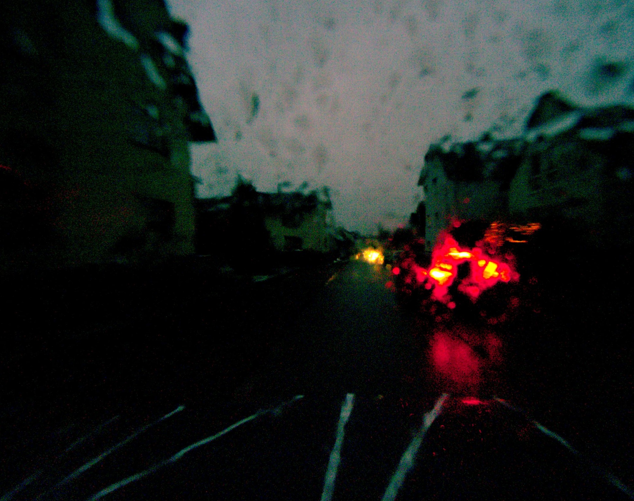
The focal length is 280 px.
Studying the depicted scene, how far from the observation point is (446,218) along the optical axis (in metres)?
21.5

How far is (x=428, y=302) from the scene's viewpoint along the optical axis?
6721 millimetres

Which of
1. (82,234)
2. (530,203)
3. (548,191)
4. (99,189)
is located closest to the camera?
(82,234)

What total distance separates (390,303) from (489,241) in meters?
8.18

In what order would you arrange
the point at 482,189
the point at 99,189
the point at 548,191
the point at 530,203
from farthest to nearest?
the point at 482,189 → the point at 530,203 → the point at 548,191 → the point at 99,189

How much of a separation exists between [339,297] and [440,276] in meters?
4.39

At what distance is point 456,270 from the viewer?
637cm

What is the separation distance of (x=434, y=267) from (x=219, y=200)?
116 ft

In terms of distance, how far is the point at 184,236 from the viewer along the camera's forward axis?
11.8 m

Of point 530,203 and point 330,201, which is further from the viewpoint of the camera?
point 330,201

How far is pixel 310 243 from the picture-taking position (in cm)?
3120

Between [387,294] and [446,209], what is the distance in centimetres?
1470

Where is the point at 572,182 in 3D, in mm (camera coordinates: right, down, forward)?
(11701, -3145, 11595)

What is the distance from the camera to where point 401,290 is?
9.70m

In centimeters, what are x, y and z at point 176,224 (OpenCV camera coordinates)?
(-519, -97, 1123)

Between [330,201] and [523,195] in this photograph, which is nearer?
[523,195]

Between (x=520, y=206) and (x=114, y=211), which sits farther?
(x=520, y=206)

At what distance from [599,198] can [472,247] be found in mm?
6273

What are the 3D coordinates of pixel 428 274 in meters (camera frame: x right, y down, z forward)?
(2.82, 0.62, 6.82)

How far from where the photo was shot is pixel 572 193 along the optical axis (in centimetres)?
1160

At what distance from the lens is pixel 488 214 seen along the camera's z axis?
18653 millimetres

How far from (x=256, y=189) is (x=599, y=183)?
16463 mm

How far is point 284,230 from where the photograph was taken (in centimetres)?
3179
